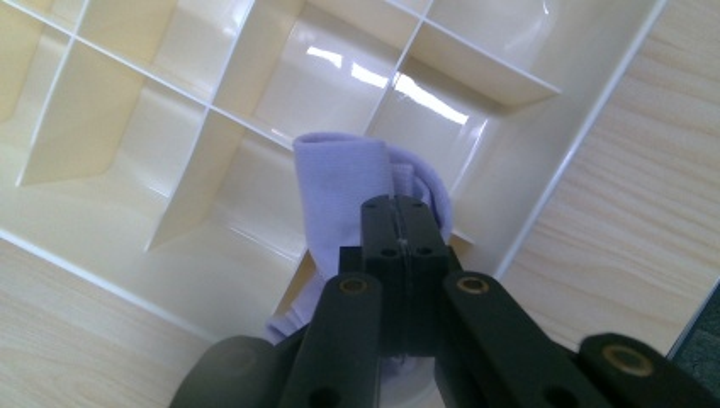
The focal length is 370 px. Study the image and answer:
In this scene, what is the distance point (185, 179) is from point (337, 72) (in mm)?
87

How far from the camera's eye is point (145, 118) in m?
0.189

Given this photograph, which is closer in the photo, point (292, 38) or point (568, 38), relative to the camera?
point (568, 38)

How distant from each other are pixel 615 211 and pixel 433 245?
15.3 centimetres

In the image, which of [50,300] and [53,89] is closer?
[53,89]

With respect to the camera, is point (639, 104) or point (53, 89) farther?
point (639, 104)

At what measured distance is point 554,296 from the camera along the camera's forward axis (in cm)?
19.3

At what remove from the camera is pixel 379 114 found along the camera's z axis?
0.182 m

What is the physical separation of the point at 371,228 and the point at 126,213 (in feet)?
0.444

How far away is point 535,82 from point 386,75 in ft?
0.232

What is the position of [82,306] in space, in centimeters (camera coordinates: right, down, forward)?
(-15.6, 5.8, 20.6)

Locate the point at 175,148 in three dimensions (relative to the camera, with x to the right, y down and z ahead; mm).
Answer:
(-95, -28, 191)

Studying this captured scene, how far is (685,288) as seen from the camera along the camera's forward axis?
0.189m

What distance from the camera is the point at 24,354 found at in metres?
0.212

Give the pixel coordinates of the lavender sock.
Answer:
[348,192]

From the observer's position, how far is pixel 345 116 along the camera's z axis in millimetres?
184

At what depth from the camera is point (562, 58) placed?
150 mm

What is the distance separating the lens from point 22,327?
0.687 feet

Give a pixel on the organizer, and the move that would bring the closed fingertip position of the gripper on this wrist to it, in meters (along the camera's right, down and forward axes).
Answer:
(253, 77), offset (-0.056, -0.063, 0.053)
